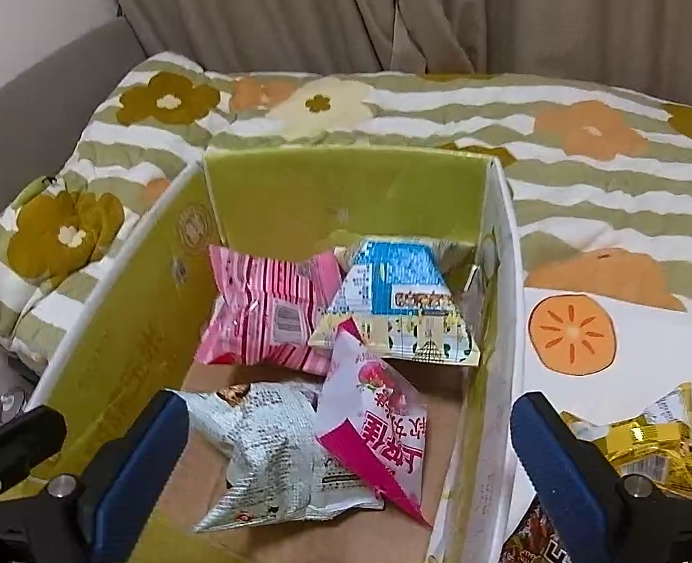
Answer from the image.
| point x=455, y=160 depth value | 30.3 cm |
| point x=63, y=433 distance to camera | 11.8 cm |
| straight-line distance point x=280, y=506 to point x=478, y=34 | 130.4 cm |
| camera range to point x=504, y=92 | 97.0 cm |
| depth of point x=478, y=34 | 107.5 cm |
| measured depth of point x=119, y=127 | 97.1 cm |
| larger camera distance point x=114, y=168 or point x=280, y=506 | point x=114, y=168 |
